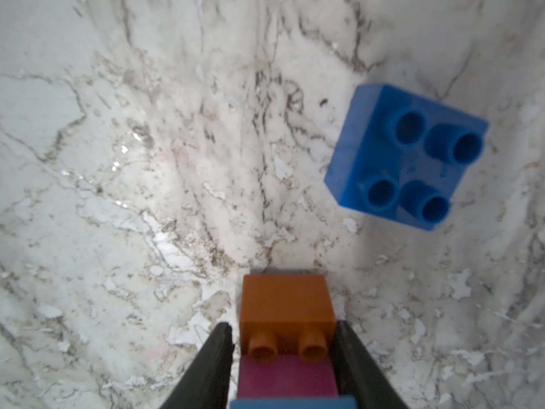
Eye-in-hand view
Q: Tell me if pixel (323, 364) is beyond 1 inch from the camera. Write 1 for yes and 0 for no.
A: 1
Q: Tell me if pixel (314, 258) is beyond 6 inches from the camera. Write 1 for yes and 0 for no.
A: 0
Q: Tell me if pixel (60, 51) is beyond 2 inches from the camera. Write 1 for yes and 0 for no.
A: 1
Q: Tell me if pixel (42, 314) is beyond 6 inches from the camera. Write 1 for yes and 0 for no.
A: 0
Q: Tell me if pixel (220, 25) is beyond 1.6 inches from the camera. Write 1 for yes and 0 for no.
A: 1
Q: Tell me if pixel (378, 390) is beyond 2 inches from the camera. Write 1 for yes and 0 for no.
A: 1
